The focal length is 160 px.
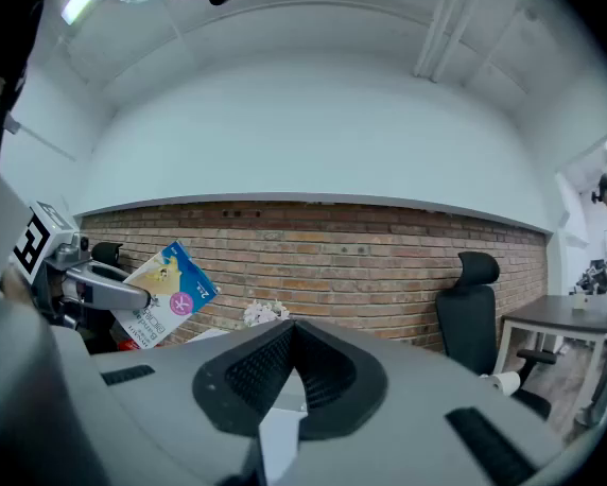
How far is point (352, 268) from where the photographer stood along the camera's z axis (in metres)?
0.771

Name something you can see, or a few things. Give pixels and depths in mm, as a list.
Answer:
- carton (170,291): 158 mm

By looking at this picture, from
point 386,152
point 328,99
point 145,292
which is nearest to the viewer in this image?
point 145,292

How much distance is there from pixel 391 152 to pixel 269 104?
76.2cm

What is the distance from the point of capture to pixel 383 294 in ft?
2.432

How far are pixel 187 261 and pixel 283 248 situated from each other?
0.632 m

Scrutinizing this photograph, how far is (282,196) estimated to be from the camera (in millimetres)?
756

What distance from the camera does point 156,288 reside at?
0.488ft

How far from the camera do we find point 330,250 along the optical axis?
31.20 inches

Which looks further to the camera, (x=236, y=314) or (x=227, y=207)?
(x=227, y=207)

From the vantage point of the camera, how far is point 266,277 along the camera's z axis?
780mm

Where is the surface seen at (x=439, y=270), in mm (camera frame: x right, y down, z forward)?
(761, 148, 747)

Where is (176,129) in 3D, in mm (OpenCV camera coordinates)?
(-865, -794, 780)

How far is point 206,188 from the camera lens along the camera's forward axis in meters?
0.723

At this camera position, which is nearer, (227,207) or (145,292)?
(145,292)

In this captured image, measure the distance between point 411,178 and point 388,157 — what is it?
15.5 centimetres

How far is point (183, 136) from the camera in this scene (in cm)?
76.9

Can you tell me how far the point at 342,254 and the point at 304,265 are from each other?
0.198m
